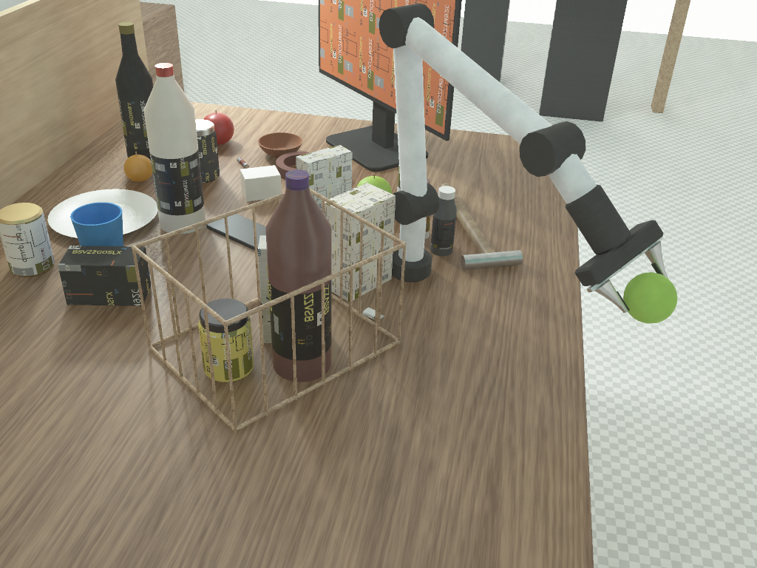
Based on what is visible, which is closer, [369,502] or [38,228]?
[369,502]

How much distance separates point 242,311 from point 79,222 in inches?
16.54

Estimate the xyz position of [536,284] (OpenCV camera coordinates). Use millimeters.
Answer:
(280, 1, 1364)

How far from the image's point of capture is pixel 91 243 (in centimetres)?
128.7

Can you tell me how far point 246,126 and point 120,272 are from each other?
2.611 ft

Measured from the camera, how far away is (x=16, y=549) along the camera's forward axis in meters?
0.867

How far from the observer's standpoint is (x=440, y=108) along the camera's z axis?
158.5cm

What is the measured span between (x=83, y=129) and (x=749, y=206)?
2.643 m

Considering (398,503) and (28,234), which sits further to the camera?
(28,234)

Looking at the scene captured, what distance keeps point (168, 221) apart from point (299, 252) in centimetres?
54.9

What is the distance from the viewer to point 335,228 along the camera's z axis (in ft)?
4.090

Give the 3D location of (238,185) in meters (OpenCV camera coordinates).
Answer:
(-0.301, -0.212, 1.653)

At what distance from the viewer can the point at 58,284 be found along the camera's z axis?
1314 millimetres

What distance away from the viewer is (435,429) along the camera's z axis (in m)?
1.050

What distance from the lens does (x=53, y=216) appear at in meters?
1.485

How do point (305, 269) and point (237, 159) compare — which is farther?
point (237, 159)

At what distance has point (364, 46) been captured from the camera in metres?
1.747
